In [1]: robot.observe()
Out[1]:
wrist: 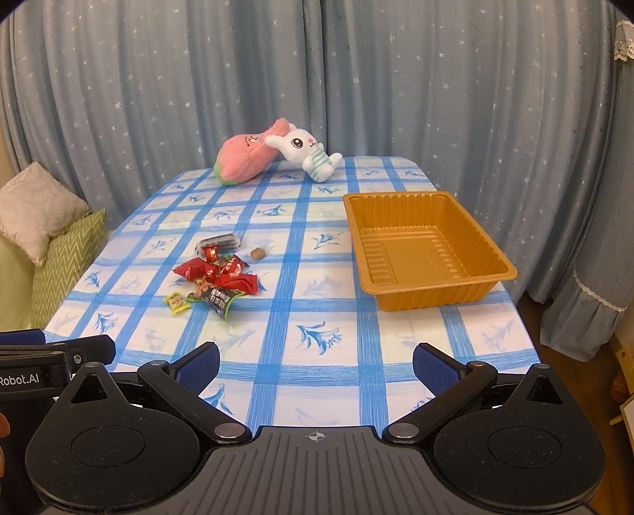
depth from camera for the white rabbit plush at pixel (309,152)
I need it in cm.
That's 68.8 centimetres.
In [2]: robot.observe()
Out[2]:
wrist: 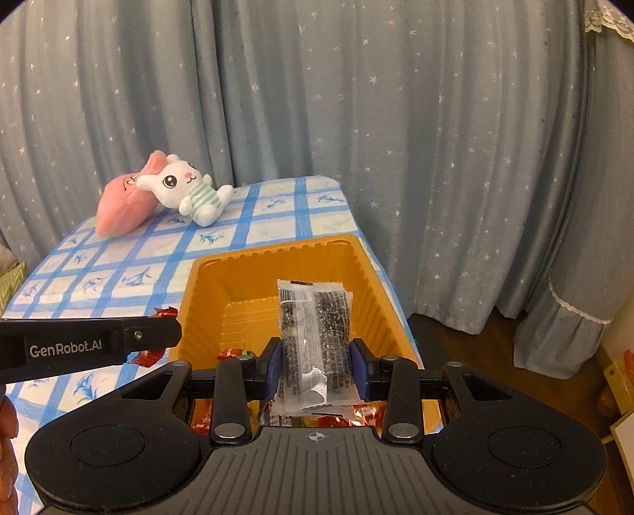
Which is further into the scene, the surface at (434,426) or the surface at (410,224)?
The surface at (410,224) is the more distant one.
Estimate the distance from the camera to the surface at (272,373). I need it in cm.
10.1 centimetres.
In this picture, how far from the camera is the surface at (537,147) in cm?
67.8 centimetres, roughly.
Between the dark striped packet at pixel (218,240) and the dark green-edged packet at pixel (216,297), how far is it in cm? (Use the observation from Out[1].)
roughly 16.3 centimetres
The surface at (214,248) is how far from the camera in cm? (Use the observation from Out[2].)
It's 49.7 centimetres away.
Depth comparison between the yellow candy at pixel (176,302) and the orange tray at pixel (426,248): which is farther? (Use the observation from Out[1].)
That's the orange tray.
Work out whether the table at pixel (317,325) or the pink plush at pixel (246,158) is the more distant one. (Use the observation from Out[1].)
The pink plush, I'd say.
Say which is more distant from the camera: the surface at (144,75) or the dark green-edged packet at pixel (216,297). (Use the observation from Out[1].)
That would be the surface at (144,75).
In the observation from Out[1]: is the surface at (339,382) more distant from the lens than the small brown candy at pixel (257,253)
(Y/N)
N
